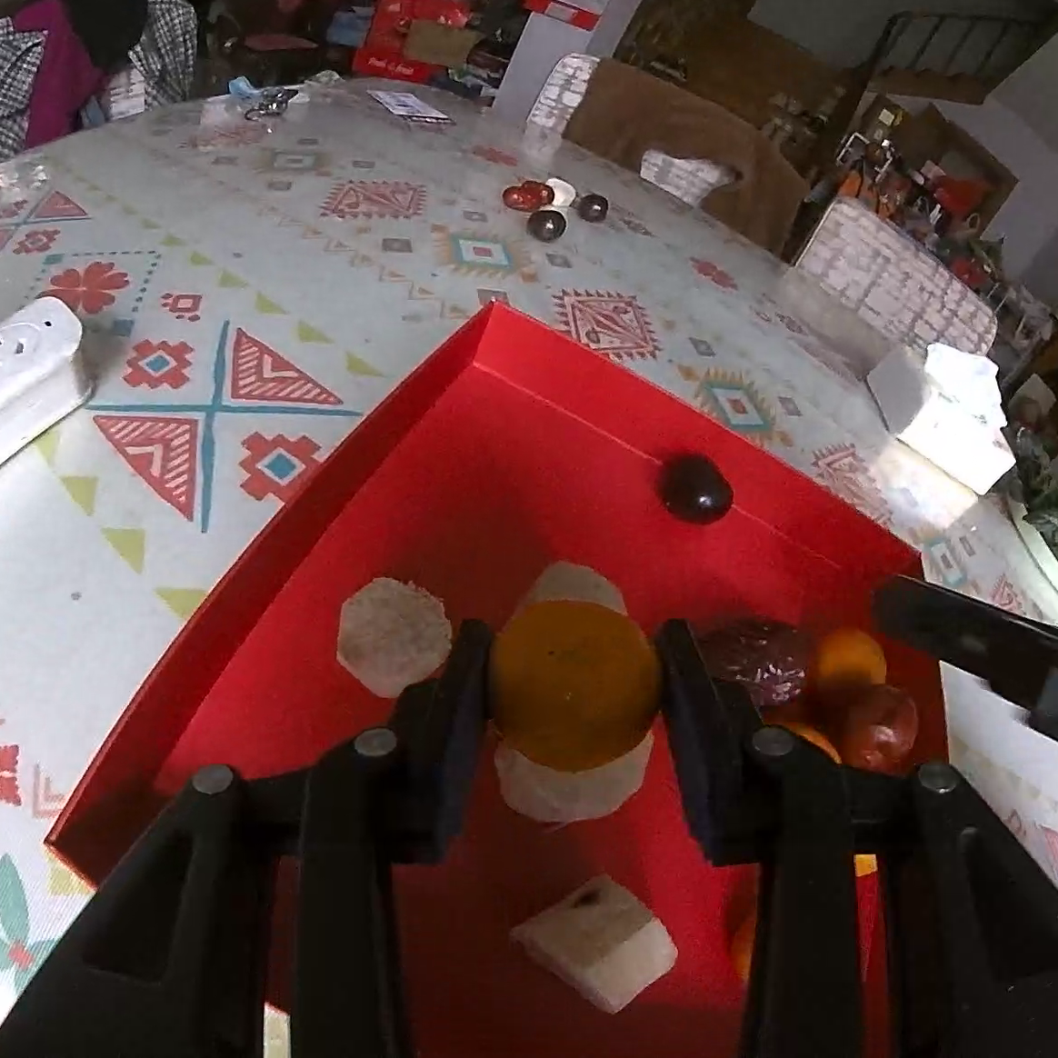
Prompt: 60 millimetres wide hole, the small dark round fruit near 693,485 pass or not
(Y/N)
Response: Y.

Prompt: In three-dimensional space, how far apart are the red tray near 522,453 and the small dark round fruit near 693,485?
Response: Straight line: 67 millimetres.

